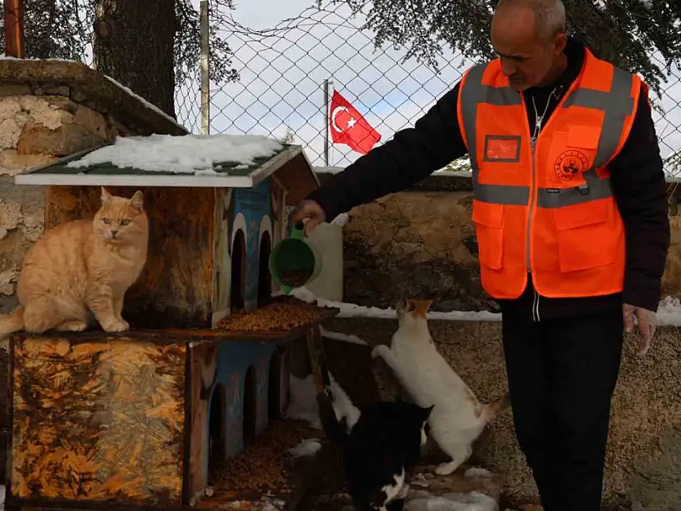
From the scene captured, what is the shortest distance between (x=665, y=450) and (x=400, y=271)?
1547 millimetres

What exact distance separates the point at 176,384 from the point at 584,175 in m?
1.36

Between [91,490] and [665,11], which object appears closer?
[91,490]

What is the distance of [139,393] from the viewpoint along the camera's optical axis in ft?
7.77

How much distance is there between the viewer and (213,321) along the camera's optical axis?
2566 millimetres

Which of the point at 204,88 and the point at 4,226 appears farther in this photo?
the point at 204,88

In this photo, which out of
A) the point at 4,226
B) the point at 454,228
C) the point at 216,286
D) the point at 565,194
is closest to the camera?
the point at 565,194

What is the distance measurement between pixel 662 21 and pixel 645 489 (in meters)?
2.70

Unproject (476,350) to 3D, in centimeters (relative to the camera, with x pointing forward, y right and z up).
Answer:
(368, 65, -45)

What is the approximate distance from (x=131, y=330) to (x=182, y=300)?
0.20 metres

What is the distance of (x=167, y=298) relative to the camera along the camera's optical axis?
2.59 m

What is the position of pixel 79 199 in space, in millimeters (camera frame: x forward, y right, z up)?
(2722, -926, 200)

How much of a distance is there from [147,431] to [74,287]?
504 mm

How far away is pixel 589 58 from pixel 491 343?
174 cm

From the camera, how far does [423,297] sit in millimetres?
4092

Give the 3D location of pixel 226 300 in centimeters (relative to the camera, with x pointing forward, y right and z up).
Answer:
(272, -41, -16)

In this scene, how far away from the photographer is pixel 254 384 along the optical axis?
3.27 metres

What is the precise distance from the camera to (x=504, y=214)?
2260mm

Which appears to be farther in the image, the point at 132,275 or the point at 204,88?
the point at 204,88

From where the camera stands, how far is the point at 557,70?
7.32 ft

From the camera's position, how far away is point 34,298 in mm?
2386

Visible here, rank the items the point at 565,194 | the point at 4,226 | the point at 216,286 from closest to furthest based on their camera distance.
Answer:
the point at 565,194
the point at 216,286
the point at 4,226

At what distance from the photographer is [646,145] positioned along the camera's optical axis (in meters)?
2.16
